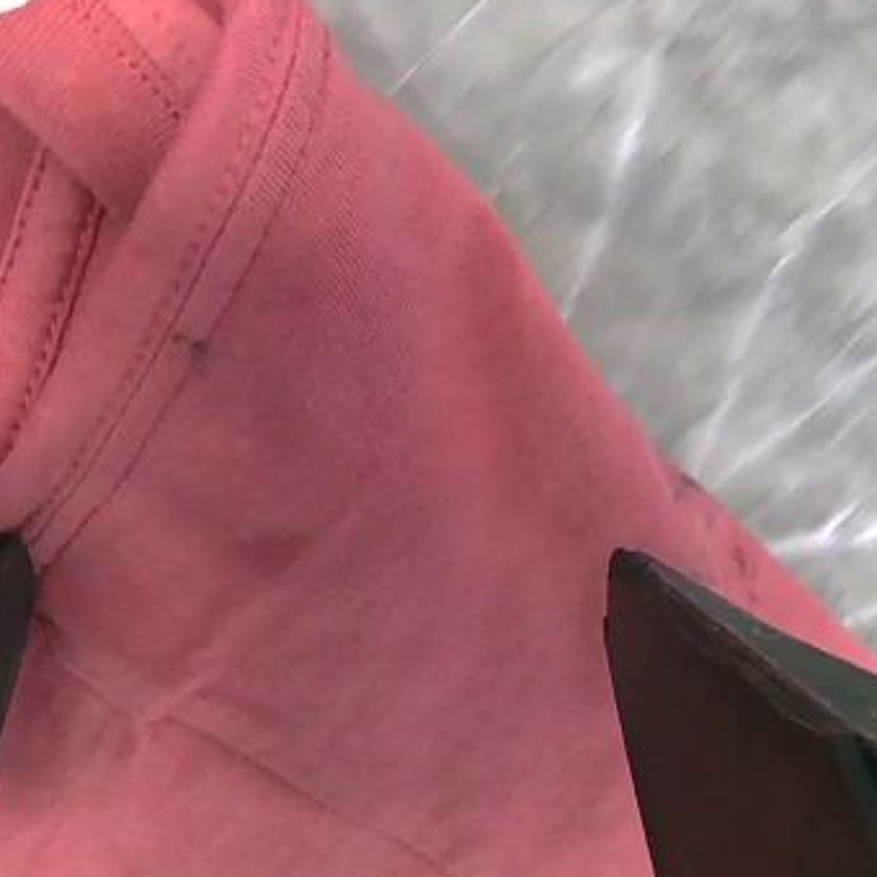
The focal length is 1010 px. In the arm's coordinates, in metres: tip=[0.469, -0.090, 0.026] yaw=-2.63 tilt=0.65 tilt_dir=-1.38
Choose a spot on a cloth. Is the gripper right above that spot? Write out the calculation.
Cloth: at (187, 323)
Where the gripper would land: (306, 557)
Error right in the image ≈ -0.018 m
Error up in the image ≈ 0.036 m
Image right, in the arm's axes = (cos(yaw), sin(yaw)) = (cos(-2.63), sin(-2.63)) = (-0.872, -0.490)
Image up, in the arm's axes = (-sin(yaw), cos(yaw)) = (0.490, -0.872)
Move = error right × image right + error up × image up = -0.018 × (-0.872, -0.490) + 0.036 × (0.490, -0.872) = (0.033, -0.023) m
New position = tip + move = (0.469, -0.090) + (0.033, -0.023) = (0.502, -0.113) m
Length of the move = √(0.033² + (-0.023)²) = 0.040 m
Lined up (within 0.02 m)? 0.040 ≥ 0.02, so no
